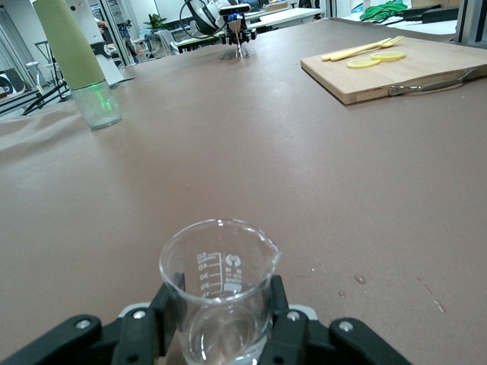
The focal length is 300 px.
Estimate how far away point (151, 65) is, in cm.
144.9
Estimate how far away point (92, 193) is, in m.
0.34
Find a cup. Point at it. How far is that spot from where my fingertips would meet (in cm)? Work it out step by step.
Where the fingertips would meet: at (225, 290), depth ≈ 16.4 cm
Cup: at (217, 265), depth ≈ 16.6 cm
Ahead = object depth - fingertip depth = 16.6 - 16.4 = 0.2 cm
Right of the fingertips ≈ -0.5 cm
Down from the fingertips ≈ -1.3 cm
Straight-line distance = √(ahead² + right² + down²) = √(0.2² + (-0.5)² + (-1.3)²) = 1.4 cm
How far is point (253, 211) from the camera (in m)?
0.25
